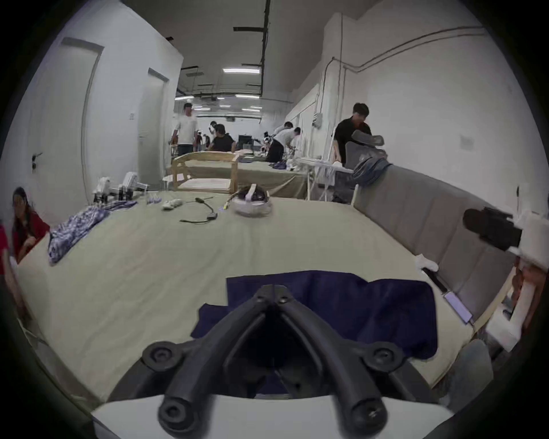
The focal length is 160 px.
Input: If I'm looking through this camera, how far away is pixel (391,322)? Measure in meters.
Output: Close to 0.27 m.
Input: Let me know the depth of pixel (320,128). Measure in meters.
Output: About 3.51 m.
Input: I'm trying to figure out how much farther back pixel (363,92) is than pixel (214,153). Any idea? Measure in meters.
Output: I'd say 0.97 m.
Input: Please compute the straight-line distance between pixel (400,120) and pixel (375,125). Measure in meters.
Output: About 0.65 m apart.
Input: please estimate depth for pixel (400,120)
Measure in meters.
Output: Roughly 1.72 m.
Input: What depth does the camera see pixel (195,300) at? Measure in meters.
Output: I'd say 0.32 m.
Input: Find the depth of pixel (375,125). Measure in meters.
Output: 2.33 m from the camera.
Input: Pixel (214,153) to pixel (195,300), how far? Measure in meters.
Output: Looks like 1.52 m.
